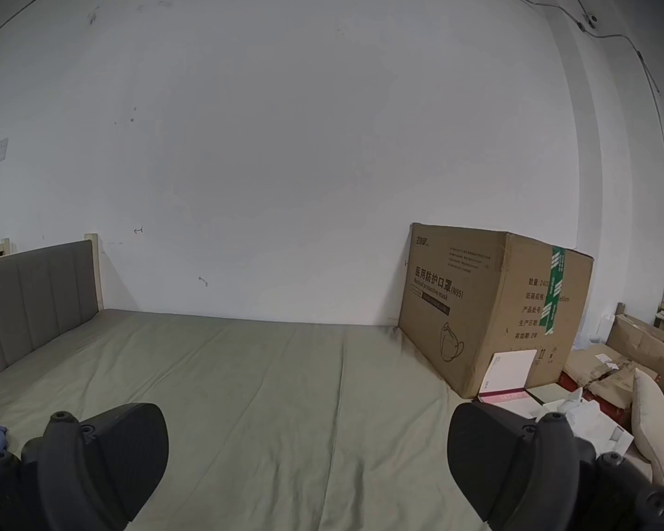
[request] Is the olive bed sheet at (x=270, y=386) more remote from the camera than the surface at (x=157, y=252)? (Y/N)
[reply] N
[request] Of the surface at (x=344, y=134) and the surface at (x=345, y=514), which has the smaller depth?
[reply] The surface at (x=345, y=514)
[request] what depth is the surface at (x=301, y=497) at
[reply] About 333 mm
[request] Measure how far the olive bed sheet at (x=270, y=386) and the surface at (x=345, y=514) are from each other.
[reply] About 407 mm
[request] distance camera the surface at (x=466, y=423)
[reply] About 77 mm
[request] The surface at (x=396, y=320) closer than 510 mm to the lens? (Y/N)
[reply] N
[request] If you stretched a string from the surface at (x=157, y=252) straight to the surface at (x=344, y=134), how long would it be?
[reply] About 974 mm
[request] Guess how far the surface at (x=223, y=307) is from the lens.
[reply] About 1107 mm
